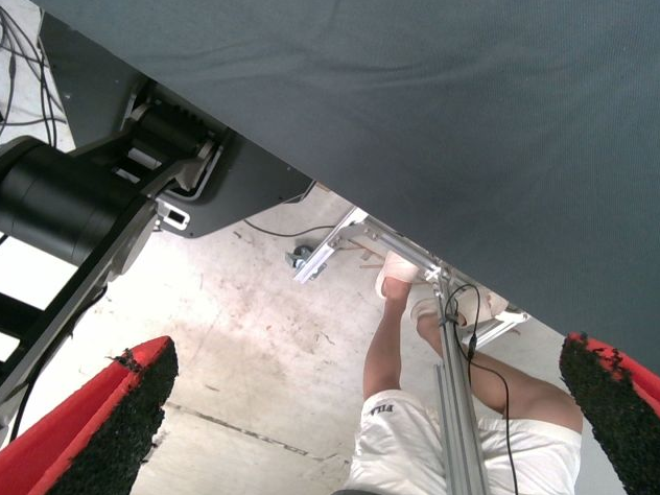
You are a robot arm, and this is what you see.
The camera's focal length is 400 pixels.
how far away is the spot at pixel column 216, row 136 from the camera in this shot
I need it in inches. Round it.

34 in

What distance is the spot at pixel column 31, row 68 from the camera at? I need it in inches. Round it.

43 in

I'd like the distance from the camera to the spot at pixel column 378, row 369. I need it in inches. Round it.

50 in

what's the real distance the spot at pixel column 31, row 68 to the spot at pixel column 155, row 164
I need it in inches. Round it.

25 in

